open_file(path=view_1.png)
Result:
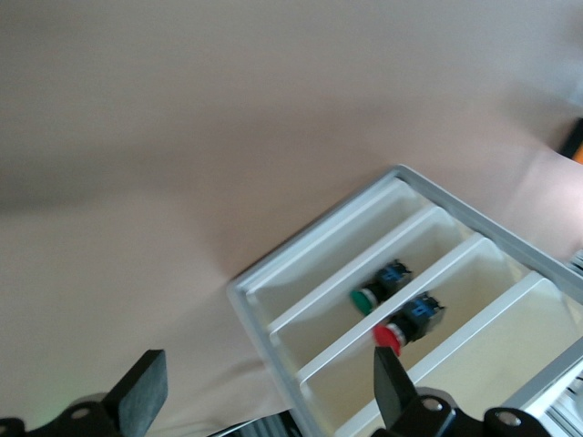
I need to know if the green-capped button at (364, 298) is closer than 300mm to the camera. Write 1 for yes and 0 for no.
0

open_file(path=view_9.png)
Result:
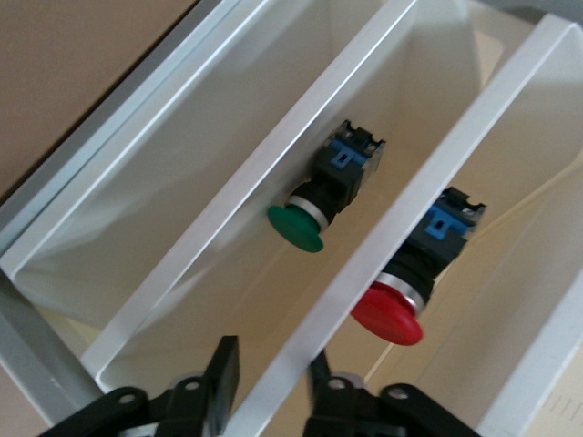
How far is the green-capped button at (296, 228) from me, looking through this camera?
I'd say 195mm.

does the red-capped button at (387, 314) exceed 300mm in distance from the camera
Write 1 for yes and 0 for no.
0

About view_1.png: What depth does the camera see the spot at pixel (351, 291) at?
I'd estimate 432mm.

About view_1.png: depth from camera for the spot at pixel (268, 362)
Roughly 374mm.

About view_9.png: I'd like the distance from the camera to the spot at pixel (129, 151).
Looks like 178mm.

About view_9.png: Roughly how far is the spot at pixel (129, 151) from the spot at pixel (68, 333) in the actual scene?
They're about 93mm apart.

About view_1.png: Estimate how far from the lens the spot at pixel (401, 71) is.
Roughly 402mm.

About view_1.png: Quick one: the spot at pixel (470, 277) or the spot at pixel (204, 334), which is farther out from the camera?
It's the spot at pixel (204, 334).

